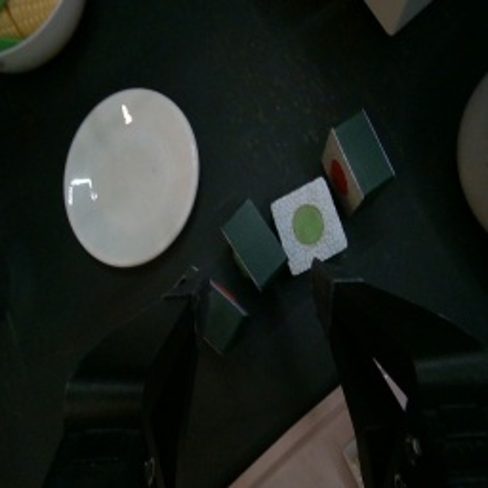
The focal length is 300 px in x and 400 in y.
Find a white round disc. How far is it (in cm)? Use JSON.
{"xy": [134, 180], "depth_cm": 21.2}
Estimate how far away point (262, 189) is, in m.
0.209
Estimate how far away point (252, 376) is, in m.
0.188
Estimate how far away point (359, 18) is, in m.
0.228
